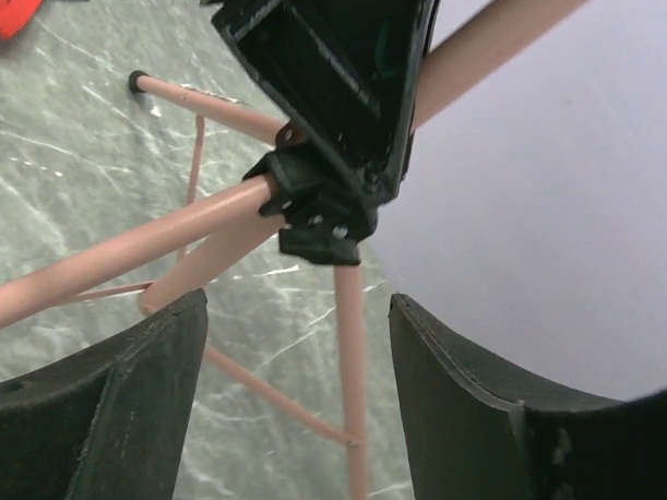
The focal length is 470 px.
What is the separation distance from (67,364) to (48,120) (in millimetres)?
339

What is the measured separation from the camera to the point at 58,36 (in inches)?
15.79

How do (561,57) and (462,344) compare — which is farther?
(561,57)

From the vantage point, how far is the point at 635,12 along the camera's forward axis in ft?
1.555

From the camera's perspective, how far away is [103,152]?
381 millimetres

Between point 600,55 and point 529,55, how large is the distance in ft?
0.227

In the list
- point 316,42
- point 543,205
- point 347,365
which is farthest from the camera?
point 543,205

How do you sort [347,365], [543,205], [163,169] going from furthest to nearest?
[543,205], [163,169], [347,365]

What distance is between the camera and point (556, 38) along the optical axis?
0.511m

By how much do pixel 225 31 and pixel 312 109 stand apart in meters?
0.039

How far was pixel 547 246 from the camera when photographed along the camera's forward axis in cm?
52.1

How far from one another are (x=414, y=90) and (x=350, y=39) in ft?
0.086

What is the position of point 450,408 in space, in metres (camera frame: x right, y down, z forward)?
(0.021, 0.028, 0.086)

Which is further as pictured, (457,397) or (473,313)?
(473,313)

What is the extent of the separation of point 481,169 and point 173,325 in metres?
0.502

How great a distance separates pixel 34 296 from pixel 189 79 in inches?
16.59

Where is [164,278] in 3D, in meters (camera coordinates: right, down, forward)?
(-0.096, 0.016, 0.263)

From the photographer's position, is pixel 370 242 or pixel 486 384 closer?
pixel 486 384

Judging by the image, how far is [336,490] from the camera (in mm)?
397

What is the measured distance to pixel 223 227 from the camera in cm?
17.6

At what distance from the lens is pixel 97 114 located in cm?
39.4

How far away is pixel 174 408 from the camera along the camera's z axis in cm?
11.7

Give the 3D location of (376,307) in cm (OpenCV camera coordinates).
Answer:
(5.1, 6.9, 57.3)
